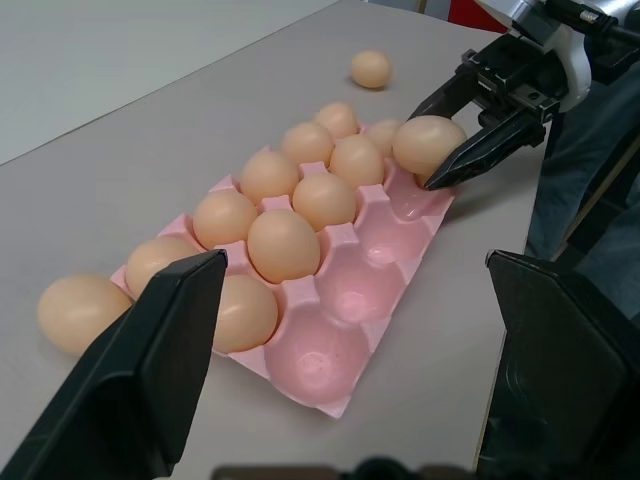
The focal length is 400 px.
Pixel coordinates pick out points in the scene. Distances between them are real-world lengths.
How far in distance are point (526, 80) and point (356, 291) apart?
180mm

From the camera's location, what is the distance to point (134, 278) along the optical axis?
0.189 meters

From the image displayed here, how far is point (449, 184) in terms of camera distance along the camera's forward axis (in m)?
0.270

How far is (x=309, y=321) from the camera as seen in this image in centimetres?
20.2

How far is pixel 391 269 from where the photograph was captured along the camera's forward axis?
8.72 inches

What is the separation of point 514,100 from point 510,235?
96 mm

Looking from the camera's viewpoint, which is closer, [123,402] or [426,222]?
[123,402]

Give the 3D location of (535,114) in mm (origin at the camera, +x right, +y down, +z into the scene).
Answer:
(137, -81, 248)

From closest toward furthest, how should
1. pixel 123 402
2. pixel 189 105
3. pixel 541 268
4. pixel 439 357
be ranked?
pixel 123 402
pixel 541 268
pixel 439 357
pixel 189 105

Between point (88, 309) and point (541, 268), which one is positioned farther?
point (88, 309)

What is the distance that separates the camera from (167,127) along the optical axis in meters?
0.352

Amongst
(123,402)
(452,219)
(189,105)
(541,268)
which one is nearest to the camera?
(123,402)

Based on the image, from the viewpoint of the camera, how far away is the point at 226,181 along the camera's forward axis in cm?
25.6

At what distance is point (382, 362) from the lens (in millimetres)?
215

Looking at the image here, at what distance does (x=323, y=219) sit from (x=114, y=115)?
25.0 centimetres

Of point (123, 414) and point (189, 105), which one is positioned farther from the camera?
point (189, 105)

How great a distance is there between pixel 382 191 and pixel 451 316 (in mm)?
89

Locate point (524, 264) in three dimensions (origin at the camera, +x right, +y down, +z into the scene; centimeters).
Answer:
(4.6, 0.5, 8.8)

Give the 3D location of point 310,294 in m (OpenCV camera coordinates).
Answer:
(-0.005, 0.026, 0.200)

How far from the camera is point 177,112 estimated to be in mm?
371

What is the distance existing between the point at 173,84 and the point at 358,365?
359mm

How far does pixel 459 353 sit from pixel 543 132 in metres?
0.158

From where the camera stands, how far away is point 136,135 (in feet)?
1.111
